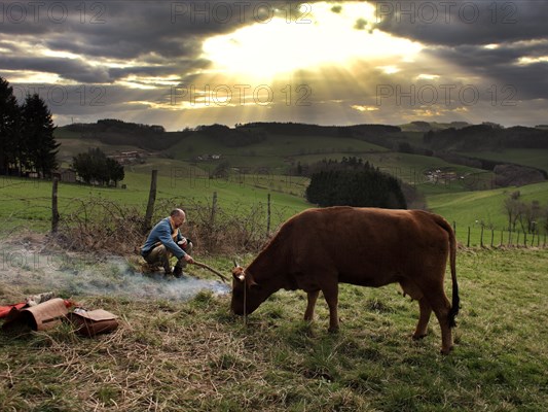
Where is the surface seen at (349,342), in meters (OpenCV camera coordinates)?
(1.26, 2.30, 7.77)

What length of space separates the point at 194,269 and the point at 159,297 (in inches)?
111

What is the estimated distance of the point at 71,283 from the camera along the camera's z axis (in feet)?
31.8

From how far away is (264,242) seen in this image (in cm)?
1717

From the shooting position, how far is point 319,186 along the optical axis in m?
78.9

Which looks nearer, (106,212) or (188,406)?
(188,406)

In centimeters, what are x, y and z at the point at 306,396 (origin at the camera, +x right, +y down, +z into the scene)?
(41, 238, 579)

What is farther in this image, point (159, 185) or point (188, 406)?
point (159, 185)

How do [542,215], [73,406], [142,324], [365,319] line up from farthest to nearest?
[542,215] > [365,319] > [142,324] > [73,406]

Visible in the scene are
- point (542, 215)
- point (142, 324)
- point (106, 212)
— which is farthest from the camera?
point (542, 215)

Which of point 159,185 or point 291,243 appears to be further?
point 159,185

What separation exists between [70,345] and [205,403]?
2.35 meters

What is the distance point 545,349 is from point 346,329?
3.67 m

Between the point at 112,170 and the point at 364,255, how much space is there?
4707 cm

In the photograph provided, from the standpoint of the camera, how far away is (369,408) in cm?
565

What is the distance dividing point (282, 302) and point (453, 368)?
391 centimetres

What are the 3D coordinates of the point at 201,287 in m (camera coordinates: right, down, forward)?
(-1.66, 1.86, 10.47)

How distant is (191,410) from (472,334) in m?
6.14

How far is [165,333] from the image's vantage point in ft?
24.4

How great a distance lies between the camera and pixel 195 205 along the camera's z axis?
650 inches

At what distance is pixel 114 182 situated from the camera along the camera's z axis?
50.7m

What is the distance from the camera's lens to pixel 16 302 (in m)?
8.41

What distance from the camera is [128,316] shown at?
7993 millimetres
